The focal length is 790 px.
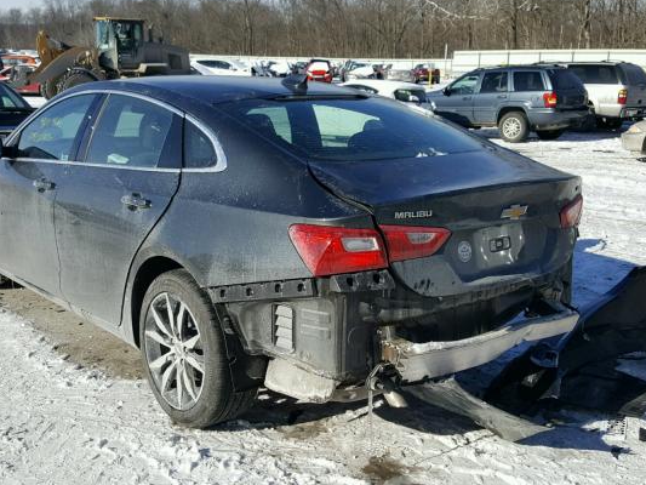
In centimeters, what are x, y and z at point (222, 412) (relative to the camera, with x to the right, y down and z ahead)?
(-48, 81, 373)

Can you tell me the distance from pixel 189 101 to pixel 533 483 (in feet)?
8.14

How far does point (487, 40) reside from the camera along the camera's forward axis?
6995 cm

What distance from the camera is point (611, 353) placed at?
15.7 feet

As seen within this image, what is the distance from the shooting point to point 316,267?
3.19 metres

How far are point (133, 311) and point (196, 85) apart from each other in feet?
4.22

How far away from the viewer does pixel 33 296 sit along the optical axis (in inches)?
244

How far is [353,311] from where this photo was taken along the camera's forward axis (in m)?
3.20

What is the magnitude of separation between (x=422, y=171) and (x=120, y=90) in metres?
1.95

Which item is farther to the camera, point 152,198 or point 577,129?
point 577,129

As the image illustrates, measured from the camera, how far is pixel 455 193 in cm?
339

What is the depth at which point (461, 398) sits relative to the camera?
11.2 ft

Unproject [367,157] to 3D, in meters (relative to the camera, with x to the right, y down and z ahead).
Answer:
(0.22, -0.41, 3.81)

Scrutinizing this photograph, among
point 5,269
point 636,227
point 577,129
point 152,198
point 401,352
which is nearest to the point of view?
point 401,352

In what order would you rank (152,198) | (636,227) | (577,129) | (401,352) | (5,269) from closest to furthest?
(401,352)
(152,198)
(5,269)
(636,227)
(577,129)

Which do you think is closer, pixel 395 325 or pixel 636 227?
pixel 395 325

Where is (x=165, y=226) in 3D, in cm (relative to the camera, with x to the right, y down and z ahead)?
(-77, -8, 381)

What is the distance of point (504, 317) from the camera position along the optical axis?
3.65 m

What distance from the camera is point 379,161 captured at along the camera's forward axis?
12.3 feet

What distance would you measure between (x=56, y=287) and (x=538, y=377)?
9.53ft

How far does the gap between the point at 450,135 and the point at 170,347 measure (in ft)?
6.35

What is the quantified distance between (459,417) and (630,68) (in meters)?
18.1
